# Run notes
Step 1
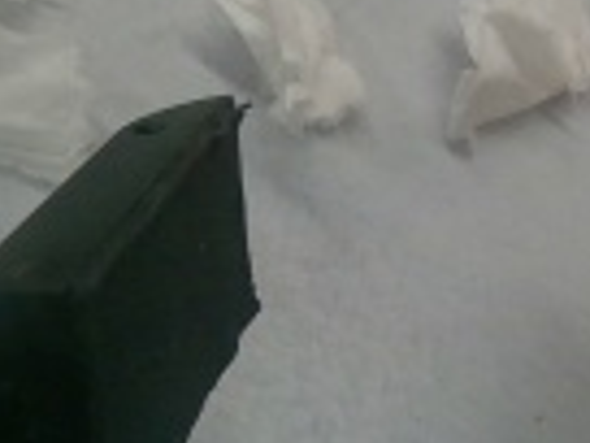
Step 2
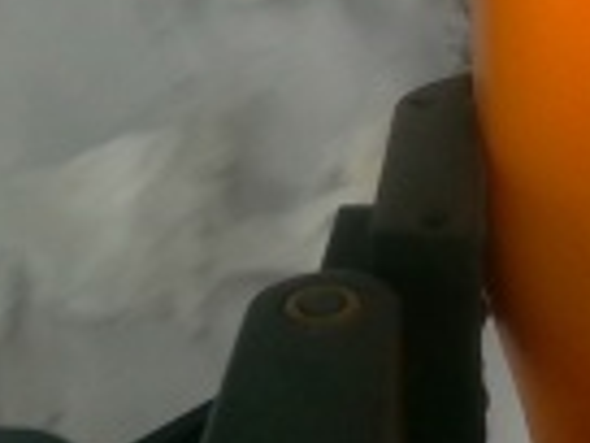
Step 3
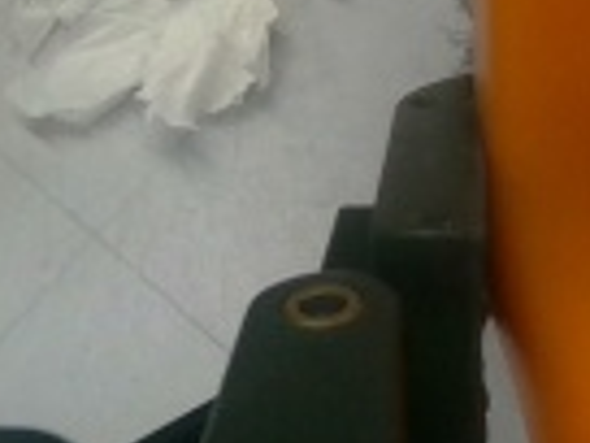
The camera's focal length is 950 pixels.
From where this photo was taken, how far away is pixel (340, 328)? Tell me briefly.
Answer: The picture puts pixel (340, 328) at a depth of 71 mm.
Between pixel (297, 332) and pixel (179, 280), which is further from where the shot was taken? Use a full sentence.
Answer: Of the pair pixel (179, 280) and pixel (297, 332), the one farther out is pixel (179, 280).
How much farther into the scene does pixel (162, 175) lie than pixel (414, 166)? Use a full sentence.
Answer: The camera's distance to pixel (162, 175) is greater than its distance to pixel (414, 166) by 116 mm.
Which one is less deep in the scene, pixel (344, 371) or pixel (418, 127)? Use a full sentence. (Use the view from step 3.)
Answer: Of pixel (344, 371) and pixel (418, 127), the lower depth value goes to pixel (344, 371).
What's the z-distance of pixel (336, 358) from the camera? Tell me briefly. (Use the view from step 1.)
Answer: Looking through the camera, pixel (336, 358) is about 149 mm away.
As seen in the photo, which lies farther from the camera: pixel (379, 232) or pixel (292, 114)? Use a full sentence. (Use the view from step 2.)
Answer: Looking at pixel (379, 232) and pixel (292, 114), the one further back is pixel (292, 114).
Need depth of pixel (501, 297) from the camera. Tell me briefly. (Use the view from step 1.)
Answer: Pixel (501, 297) has a depth from the camera of 150 mm.
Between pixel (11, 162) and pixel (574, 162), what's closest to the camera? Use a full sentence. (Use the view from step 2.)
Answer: Between pixel (11, 162) and pixel (574, 162), the one that comes first in depth is pixel (574, 162).
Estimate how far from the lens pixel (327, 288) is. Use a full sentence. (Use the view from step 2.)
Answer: From where the picture was taken, pixel (327, 288) is about 76 mm away.
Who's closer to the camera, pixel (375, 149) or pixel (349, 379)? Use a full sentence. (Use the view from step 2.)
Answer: Looking at pixel (375, 149) and pixel (349, 379), the camera sits closer to pixel (349, 379).
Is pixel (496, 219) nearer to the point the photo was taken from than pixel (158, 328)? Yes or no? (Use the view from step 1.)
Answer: No.
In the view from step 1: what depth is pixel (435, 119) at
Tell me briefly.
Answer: The picture puts pixel (435, 119) at a depth of 167 mm.
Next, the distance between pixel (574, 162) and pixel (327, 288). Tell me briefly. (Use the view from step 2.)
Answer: As the crow flies, pixel (574, 162) to pixel (327, 288) is 26 mm.
